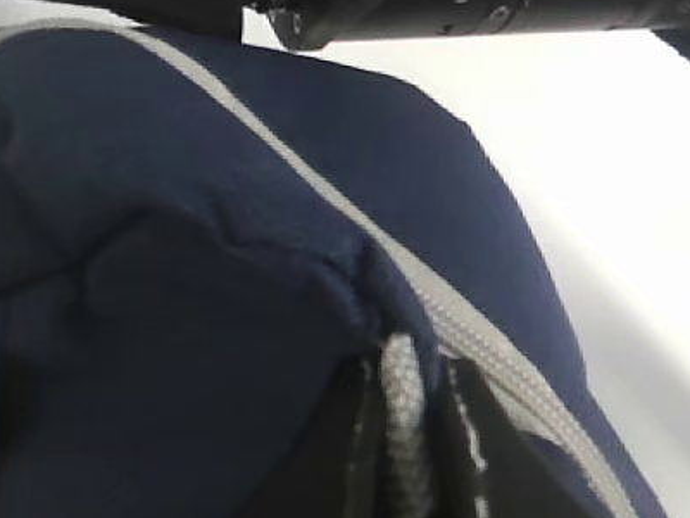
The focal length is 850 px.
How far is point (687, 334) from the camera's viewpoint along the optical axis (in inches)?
19.05

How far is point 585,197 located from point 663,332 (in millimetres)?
89

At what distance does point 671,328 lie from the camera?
1.580 feet

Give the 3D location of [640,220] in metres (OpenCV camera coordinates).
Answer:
(0.181, -0.024, 0.513)

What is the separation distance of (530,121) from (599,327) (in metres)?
0.14

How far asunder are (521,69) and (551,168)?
0.247ft

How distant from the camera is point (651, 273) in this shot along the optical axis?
0.49m

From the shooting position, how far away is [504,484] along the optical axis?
7.4cm

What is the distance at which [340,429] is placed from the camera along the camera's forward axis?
86mm

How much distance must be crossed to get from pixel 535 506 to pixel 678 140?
21.63 inches

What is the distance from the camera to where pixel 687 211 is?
1.762 ft

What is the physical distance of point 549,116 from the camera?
20.61 inches

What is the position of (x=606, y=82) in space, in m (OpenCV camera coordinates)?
(0.178, -0.120, 0.564)

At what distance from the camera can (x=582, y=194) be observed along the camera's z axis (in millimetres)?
501

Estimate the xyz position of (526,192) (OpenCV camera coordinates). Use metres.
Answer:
(0.105, -0.038, 0.483)

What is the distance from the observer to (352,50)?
0.48 m
